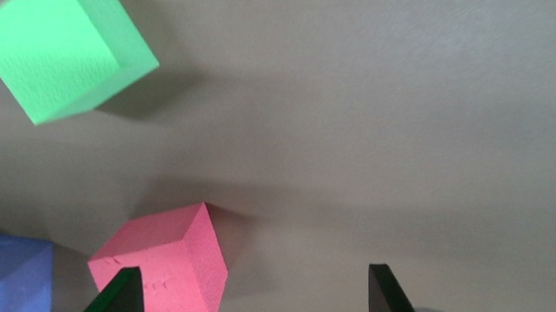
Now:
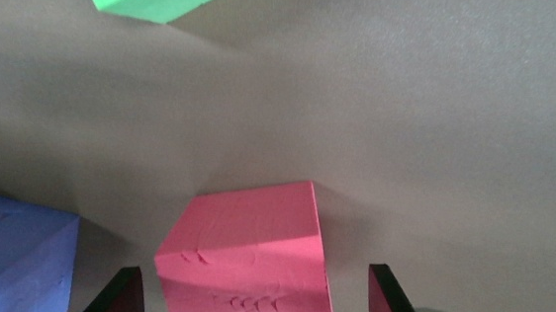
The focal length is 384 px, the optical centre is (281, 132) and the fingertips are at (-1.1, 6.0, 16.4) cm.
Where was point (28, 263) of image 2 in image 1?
[17, 275]
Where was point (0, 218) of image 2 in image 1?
out of view
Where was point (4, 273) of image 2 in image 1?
[0, 283]
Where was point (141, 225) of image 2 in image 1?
[94, 244]
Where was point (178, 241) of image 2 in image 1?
[104, 251]
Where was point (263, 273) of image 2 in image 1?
[154, 266]
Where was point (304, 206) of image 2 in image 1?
[187, 221]
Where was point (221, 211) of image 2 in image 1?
[138, 229]
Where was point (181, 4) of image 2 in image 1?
[96, 101]
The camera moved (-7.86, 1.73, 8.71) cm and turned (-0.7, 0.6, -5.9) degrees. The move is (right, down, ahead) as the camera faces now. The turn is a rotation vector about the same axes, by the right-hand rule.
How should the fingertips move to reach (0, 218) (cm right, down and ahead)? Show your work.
In image 1: out of view, so can't triangulate
Estimated depth ~ 18.2 cm
Right of the camera ~ -13.5 cm
Down from the camera ~ 4.1 cm
Offset = (right, down, depth) - fingertips = (-13.5, 4.1, 18.2) - (-1.1, 6.0, 16.4) = (-12.4, -1.9, 1.8) cm
Between the fingers? no
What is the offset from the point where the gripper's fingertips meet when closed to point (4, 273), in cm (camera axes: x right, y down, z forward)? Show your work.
In image 1: (0, 283)
Lens distortion: small, but there's too little parallax to triangulate reliably
Estimated depth ~ 15.0 cm
Right of the camera ~ -11.0 cm
Down from the camera ~ 5.6 cm
Offset = (right, down, depth) - fingertips = (-11.0, 5.6, 15.0) - (-1.1, 6.0, 16.4) = (-9.9, -0.4, -1.4) cm
Between the fingers? no
